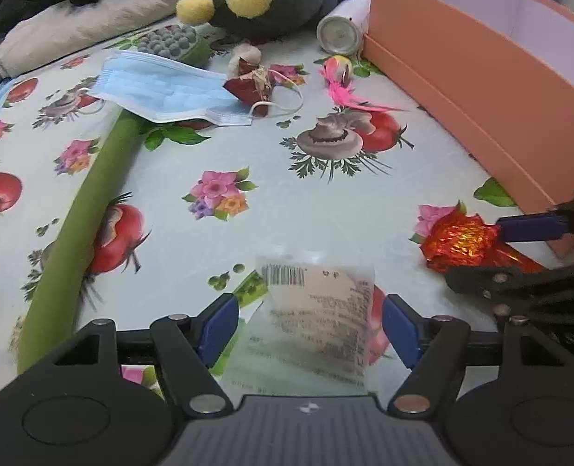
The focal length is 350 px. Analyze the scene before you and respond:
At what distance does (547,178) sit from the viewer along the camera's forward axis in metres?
0.21

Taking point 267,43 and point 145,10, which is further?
point 145,10

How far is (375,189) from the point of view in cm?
27.7

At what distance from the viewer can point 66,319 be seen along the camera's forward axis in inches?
8.03

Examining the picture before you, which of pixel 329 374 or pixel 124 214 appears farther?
pixel 124 214

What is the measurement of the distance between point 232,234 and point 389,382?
15.1 centimetres

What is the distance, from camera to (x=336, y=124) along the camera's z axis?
1.072 ft

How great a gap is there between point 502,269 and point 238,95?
28.1 centimetres

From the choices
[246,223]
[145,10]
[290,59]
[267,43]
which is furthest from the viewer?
[145,10]

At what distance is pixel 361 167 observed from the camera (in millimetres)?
292

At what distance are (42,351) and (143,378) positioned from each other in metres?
0.07

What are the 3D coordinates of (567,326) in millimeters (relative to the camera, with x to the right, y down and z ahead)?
(108, 38, 99)

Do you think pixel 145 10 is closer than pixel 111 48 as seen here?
No

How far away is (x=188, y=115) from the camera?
322 mm

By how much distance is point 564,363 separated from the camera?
0.193ft

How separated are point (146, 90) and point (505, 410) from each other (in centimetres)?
38.5

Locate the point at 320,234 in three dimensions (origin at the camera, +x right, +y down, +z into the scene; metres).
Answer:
(0.025, 0.001, 0.254)

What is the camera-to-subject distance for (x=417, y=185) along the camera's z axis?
0.905ft

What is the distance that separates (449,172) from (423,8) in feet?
0.56

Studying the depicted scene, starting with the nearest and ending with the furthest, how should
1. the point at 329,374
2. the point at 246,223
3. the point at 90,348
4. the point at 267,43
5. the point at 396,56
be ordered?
the point at 90,348
the point at 329,374
the point at 246,223
the point at 396,56
the point at 267,43

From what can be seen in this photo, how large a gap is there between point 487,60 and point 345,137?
151 millimetres

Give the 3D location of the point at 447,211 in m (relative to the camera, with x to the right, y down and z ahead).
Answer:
(0.128, -0.017, 0.258)

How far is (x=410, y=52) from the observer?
32.3cm
